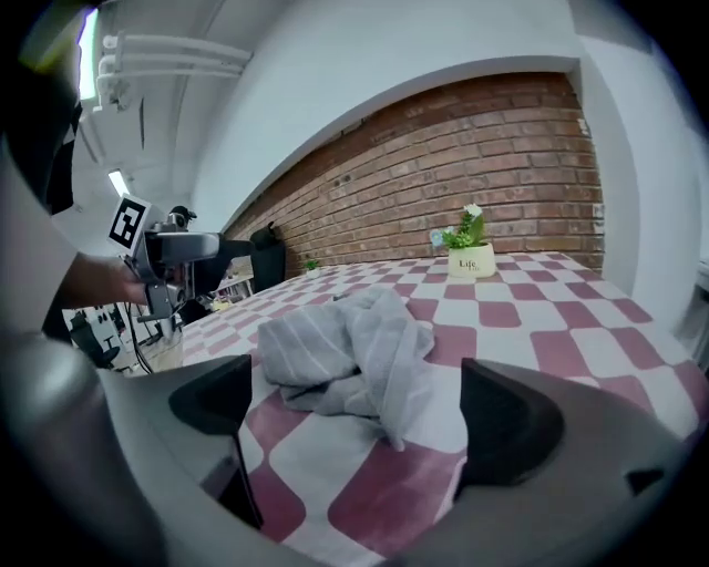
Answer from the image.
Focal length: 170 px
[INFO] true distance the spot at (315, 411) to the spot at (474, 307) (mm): 290
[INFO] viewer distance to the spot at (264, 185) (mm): 1041
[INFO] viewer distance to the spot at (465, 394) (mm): 83
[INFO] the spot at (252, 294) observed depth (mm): 1713
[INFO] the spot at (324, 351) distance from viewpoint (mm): 180
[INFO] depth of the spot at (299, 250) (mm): 1167
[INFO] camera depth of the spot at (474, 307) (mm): 258
